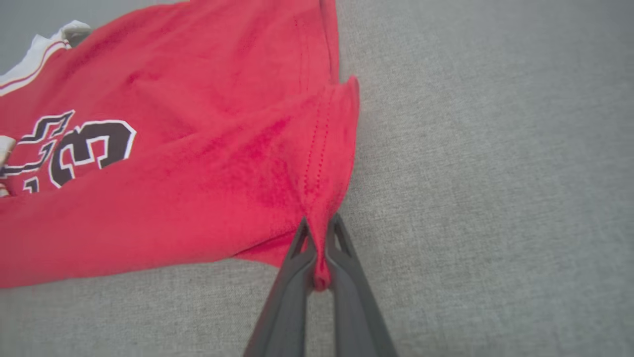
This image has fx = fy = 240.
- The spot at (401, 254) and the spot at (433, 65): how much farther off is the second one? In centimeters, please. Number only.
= 2.8
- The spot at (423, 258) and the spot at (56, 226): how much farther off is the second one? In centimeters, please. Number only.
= 3.0
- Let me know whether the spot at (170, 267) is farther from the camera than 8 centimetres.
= Yep.
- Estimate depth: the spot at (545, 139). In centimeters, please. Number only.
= 11.9
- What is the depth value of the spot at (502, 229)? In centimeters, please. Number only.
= 11.1
